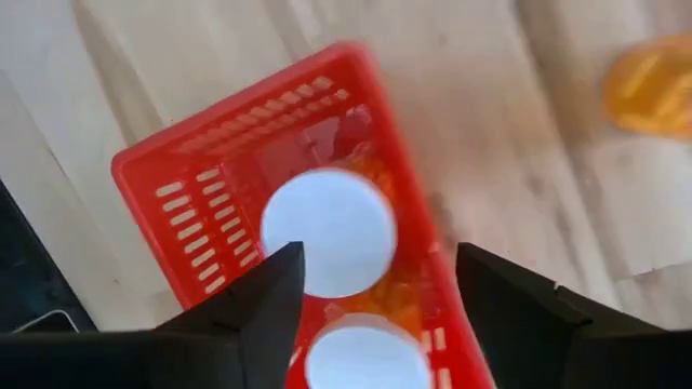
(1) Estimate how far the white cap at 328,211 sits to the left or right of the gripper tips. Roughly is fine.
Solution: left 2 centimetres
(2) Find the left/right offset of the basket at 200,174 relative to the tips of the gripper. Roughly is fine.
Solution: left 9 centimetres
(3) Along the approach axis only, how far from the fingertips to the basket? Roughly is fine.
Solution: 7 centimetres
(4) In the wrist-mounted camera's picture, how far above or below the tool's aim does the white cap at 328,211 appear? Roughly is fine.
Solution: up 1 centimetre
(5) Can you tell how far the white cap at 328,211 is from the camera? Roughly is fine.
Solution: 11 centimetres
